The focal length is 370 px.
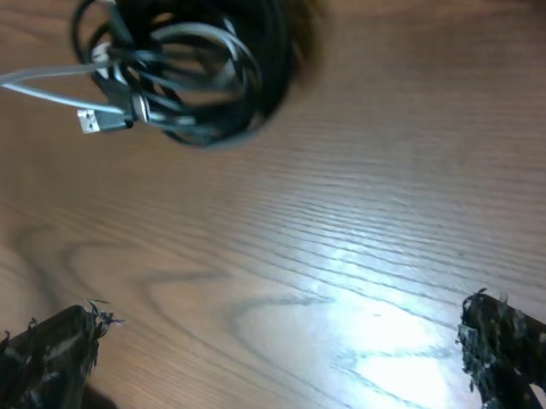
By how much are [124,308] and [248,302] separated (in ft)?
0.480

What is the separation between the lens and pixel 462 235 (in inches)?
8.17

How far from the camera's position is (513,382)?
0.082 meters

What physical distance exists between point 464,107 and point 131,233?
0.277 metres

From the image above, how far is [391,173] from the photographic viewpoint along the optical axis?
21.8 centimetres

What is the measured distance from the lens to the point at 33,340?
0.244 feet

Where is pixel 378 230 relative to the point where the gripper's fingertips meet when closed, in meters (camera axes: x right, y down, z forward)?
(0.066, -0.019, 0.133)

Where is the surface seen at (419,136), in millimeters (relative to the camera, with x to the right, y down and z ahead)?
(82, -38, 207)

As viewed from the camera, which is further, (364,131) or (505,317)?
(364,131)

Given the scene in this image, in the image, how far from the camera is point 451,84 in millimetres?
195

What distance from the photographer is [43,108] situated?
351mm

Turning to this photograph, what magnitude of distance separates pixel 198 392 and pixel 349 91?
0.945 ft

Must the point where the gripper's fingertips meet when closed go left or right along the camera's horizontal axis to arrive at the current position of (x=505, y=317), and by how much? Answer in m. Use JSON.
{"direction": "right", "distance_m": 0.051}

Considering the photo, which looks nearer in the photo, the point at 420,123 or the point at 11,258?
the point at 420,123

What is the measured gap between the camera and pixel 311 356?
270 mm

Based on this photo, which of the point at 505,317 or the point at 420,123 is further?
the point at 420,123

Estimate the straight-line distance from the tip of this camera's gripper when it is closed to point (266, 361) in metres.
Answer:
0.215

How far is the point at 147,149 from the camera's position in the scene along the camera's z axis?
301mm

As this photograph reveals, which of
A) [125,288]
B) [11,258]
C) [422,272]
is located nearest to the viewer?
[422,272]

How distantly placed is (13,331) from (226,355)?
343 mm

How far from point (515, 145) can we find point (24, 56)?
412mm

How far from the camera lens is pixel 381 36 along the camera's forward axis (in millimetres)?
205

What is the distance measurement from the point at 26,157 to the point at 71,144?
0.252ft

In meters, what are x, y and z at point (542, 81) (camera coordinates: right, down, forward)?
(0.130, -0.059, 0.177)

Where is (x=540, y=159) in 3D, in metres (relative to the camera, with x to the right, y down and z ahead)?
(0.134, -0.022, 0.184)

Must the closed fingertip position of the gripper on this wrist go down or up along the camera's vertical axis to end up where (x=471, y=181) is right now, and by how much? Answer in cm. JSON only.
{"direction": "up", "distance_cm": 4.7}

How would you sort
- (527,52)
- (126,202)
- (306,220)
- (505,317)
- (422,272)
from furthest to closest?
(126,202) > (306,220) > (422,272) > (527,52) > (505,317)
